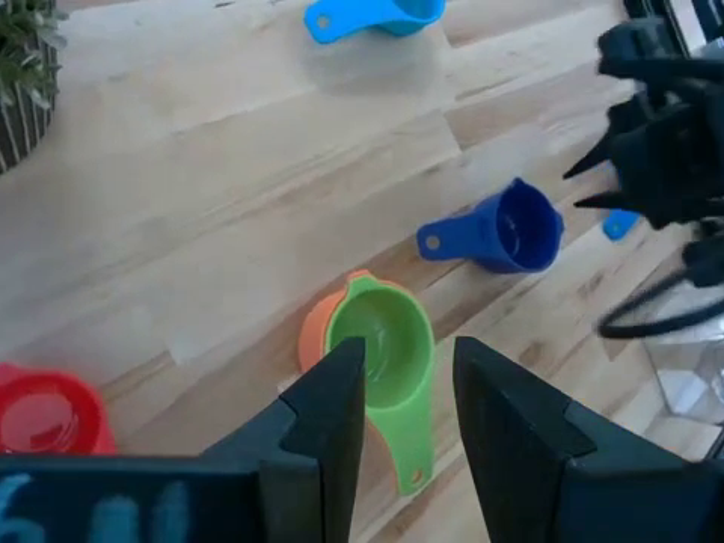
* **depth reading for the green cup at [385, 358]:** 35.5 cm
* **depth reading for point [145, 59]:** 32.0 cm
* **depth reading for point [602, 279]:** 52.3 cm
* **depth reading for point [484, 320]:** 43.2 cm
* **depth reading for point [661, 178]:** 27.3 cm
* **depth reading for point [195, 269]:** 31.7 cm
